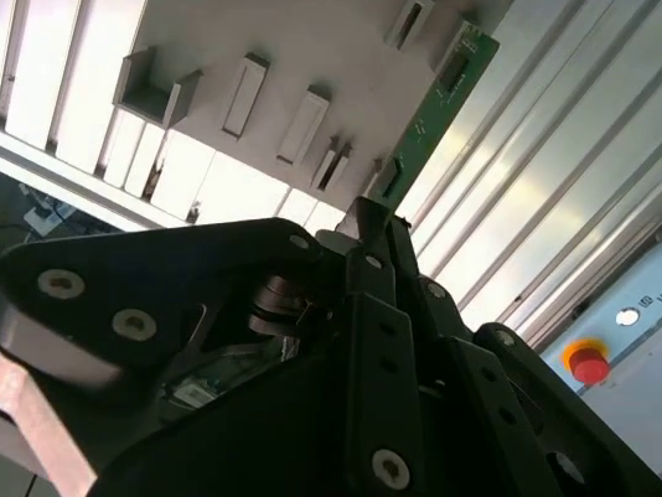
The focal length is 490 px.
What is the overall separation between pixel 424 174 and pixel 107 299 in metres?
0.322

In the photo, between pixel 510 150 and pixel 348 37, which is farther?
pixel 510 150

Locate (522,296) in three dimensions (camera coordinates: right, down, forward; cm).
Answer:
(16.8, 4.2, 42.4)

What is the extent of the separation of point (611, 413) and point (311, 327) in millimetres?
441

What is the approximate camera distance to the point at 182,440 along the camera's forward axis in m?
0.064

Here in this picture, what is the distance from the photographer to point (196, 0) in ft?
1.050

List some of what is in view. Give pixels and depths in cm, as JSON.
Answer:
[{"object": "green board", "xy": [439, 107], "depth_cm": 16.8}]

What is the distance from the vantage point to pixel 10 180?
4.295 ft

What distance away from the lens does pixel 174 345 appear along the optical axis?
7.5 cm

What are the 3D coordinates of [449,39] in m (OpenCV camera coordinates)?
(0.077, -0.136, 0.318)

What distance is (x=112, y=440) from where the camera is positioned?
68 millimetres

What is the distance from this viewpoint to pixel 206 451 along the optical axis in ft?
0.210

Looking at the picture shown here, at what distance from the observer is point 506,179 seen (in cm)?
37.0

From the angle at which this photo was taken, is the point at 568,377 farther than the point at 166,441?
Yes

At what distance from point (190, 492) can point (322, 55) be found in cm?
31.4

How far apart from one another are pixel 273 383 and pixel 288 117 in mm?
296

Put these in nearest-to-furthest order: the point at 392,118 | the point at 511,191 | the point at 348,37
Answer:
the point at 348,37 < the point at 392,118 < the point at 511,191

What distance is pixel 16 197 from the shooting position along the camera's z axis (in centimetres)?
133.2
